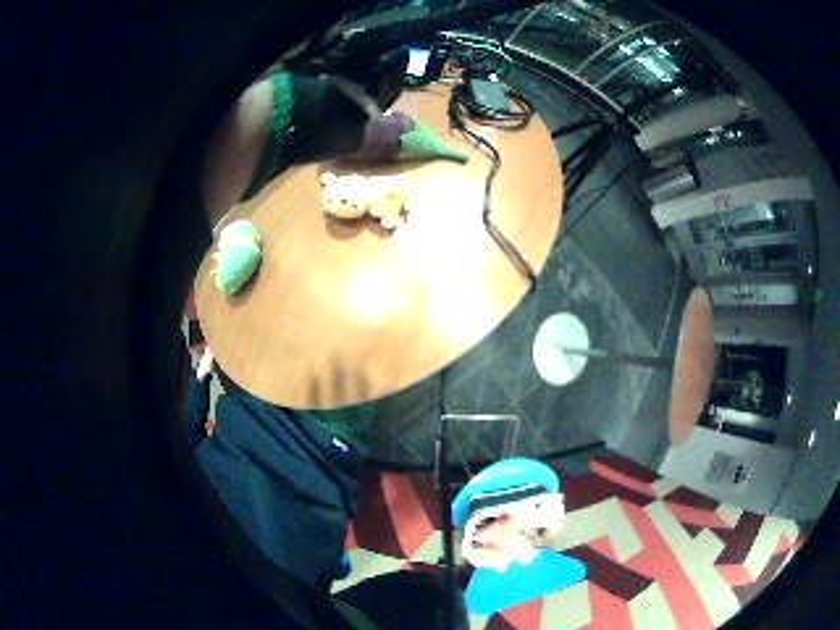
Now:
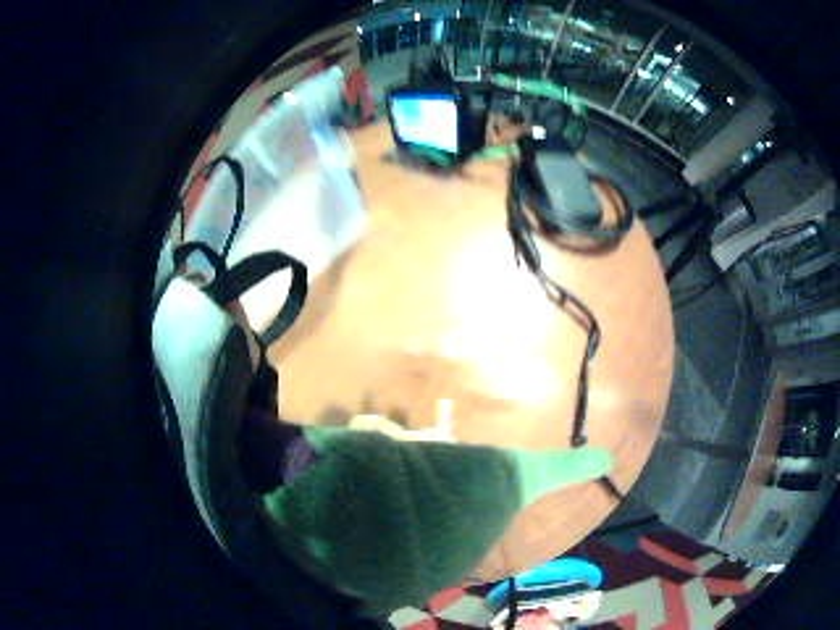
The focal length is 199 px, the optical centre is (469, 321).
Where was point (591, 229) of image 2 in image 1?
[501, 117]
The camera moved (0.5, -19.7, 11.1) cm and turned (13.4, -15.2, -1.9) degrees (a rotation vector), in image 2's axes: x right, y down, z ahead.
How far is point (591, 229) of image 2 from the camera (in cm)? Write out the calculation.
Match in image 1: (501, 117)
Lens distortion: too large to triangulate
Depth ≈ 17.0 cm
